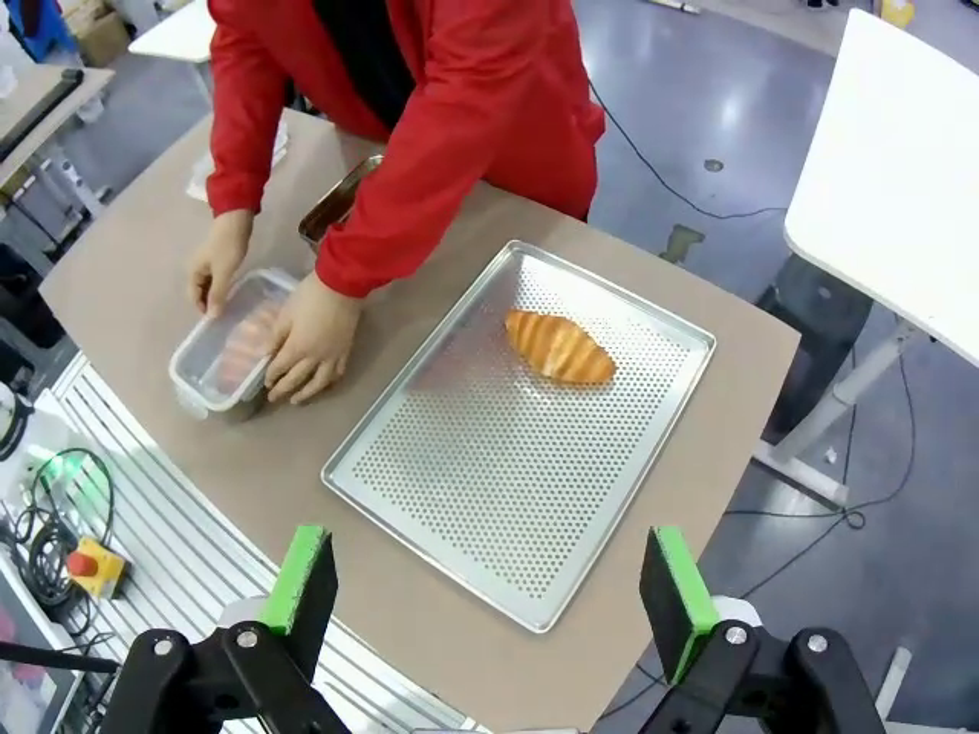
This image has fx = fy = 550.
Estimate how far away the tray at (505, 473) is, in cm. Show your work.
Real span ≈ 30.7 cm
Edge pixels: (419, 349), (634, 492)
Apparent span = √((634 − 419)² + (492 − 349)²) = 258 px
Depth = focal length × real span / apparent span = 550 × 30.7 / 258 = 65.4 cm
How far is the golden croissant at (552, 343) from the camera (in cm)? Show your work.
Real span ≈ 13.1 cm
Edge pixels: (515, 309), (595, 383)
Apparent span = √((595 − 515)² + (383 − 309)²) = 109 px
Depth = focal length × real span / apparent span = 550 × 13.1 / 109 = 66.1 cm
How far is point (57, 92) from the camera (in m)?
1.310
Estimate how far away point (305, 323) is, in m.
0.594
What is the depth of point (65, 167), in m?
1.406
